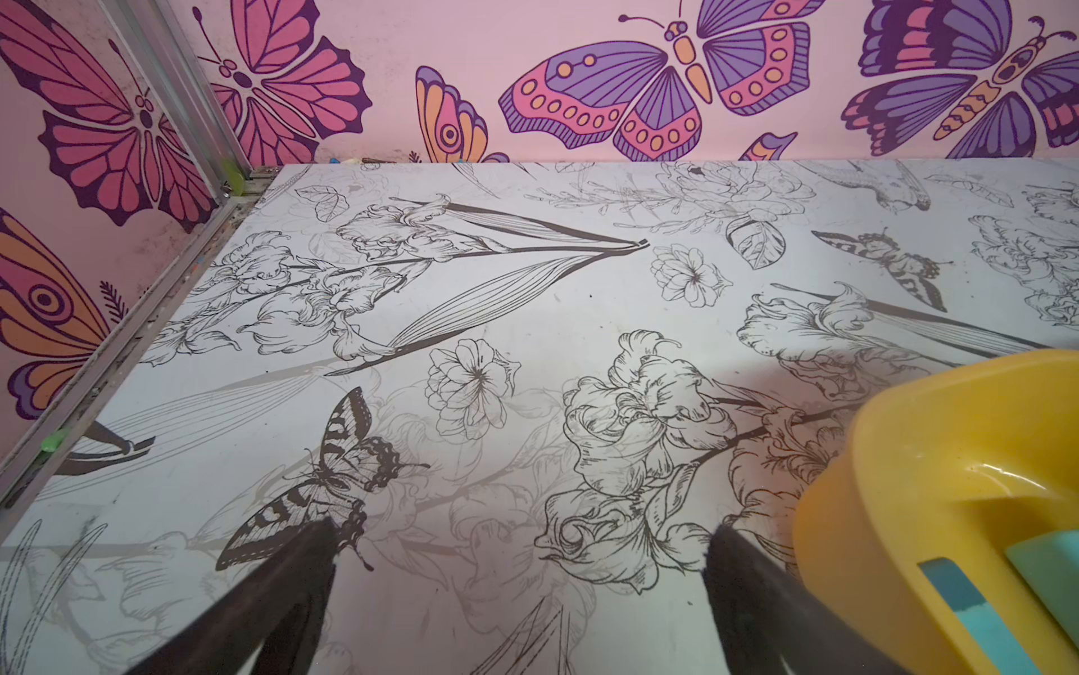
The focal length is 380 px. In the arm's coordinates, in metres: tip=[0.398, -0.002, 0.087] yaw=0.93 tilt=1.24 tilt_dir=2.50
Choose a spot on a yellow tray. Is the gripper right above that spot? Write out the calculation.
Yellow tray: at (953, 479)
Where the gripper would land: (529, 614)
Offset right in the picture ≈ 0.204 m
Offset up in the picture ≈ 0.049 m
Picture right, in the arm's axes = (cos(yaw), sin(yaw)) = (cos(0.93), sin(0.93)) = (0.598, 0.802)
Picture up, in the arm's axes = (-sin(yaw), cos(yaw)) = (-0.802, 0.598)
Move = offset right * picture right + offset up * picture up = 0.204 * (0.598, 0.802) + 0.049 * (-0.802, 0.598) = (0.083, 0.193) m
Target = tip + move = (0.398, -0.002) + (0.083, 0.193) = (0.481, 0.191) m
Length of the move = sqrt(0.083^2 + 0.193^2) = 0.210 m
Lined up (within 0.02 m)? 0.210 >= 0.02, so no
